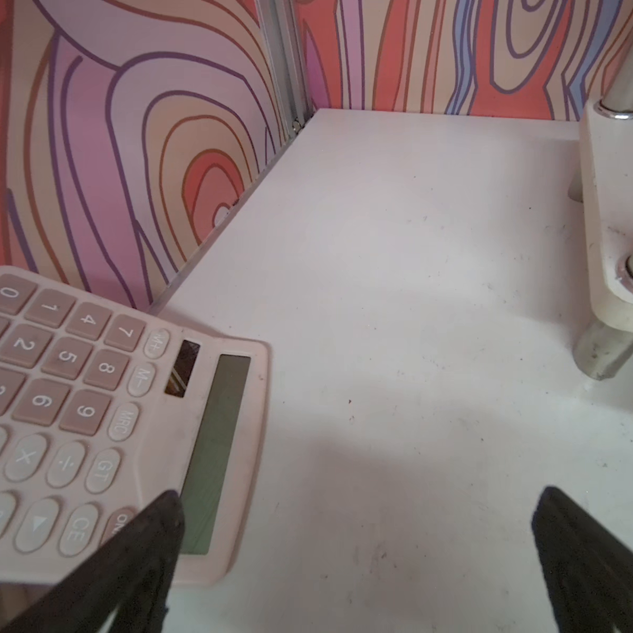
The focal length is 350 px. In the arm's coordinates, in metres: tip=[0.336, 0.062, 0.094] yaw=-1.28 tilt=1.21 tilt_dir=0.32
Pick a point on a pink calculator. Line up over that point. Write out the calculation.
Pink calculator: pixel (55, 417)
Going straight down, the gripper lands at: (366, 573)
Offset right in the picture ~ -0.134 m
Offset up in the picture ~ 0.050 m
Picture right, in the arm's axes = (cos(yaw), sin(yaw)) = (cos(-1.28), sin(-1.28)) = (0.287, -0.958)
Picture up, in the arm's axes = (-sin(yaw), cos(yaw)) = (0.958, 0.287)
Move = offset right * picture right + offset up * picture up = -0.134 * (0.287, -0.958) + 0.050 * (0.958, 0.287) = (0.009, 0.143) m
New position = tip + move = (0.336, 0.062) + (0.009, 0.143) = (0.345, 0.205) m
Length of the move = sqrt(0.009**2 + 0.143**2) = 0.143 m
Lined up already (within 0.02 m)? 0.143 >= 0.02, so no
